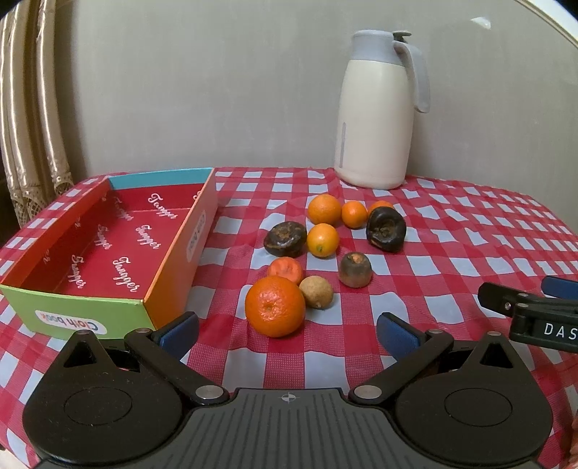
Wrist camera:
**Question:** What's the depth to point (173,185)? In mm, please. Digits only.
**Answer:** 330

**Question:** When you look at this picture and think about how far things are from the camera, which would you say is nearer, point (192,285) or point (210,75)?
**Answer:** point (192,285)

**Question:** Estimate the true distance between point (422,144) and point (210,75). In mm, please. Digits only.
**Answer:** 453

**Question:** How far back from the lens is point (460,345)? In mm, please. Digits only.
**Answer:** 82

